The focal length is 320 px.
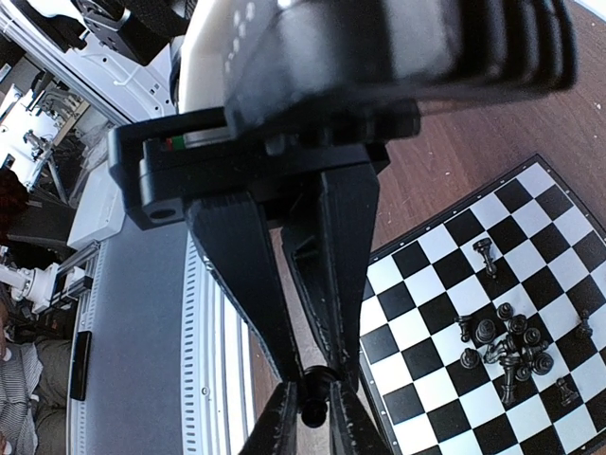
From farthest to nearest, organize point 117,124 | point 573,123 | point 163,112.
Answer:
point 117,124 → point 163,112 → point 573,123

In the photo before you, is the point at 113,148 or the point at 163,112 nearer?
the point at 113,148

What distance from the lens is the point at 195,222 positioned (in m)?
0.082

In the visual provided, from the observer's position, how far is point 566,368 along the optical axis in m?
0.188

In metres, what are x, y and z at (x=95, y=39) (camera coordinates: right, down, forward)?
(-0.263, -0.230, 0.292)

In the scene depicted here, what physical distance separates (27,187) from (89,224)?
9.025 ft

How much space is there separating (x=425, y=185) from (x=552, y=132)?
0.178m

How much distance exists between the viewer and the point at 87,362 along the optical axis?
1.788ft

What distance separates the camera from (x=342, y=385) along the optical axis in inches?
3.43

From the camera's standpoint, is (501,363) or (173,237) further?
(173,237)

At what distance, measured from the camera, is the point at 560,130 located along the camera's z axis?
29.1cm

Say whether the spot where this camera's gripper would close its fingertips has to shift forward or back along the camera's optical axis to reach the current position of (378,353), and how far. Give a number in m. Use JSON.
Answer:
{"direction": "forward", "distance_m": 0.191}

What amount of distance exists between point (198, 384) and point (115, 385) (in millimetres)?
233

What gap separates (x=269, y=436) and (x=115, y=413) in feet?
1.887

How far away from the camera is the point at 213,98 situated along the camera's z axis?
3.25 inches

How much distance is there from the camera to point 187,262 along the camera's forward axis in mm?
505

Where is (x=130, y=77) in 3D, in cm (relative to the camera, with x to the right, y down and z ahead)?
(-24.1, -20.0, 36.0)

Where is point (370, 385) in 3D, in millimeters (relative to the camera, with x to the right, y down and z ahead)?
(59, 149, 271)

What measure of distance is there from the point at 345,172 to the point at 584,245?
0.909ft

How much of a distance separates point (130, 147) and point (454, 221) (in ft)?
0.982

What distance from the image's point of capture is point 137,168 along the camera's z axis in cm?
8.6

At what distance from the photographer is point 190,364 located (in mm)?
404

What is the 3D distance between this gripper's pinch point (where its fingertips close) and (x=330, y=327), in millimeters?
24

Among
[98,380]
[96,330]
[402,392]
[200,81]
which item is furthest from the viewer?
[96,330]

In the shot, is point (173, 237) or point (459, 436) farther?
point (173, 237)

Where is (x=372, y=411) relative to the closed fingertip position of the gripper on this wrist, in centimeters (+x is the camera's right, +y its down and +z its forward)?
(5.8, 11.8, 16.8)

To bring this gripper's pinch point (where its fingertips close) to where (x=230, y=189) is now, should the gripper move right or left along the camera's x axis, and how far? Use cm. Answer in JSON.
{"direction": "left", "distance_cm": 2.3}
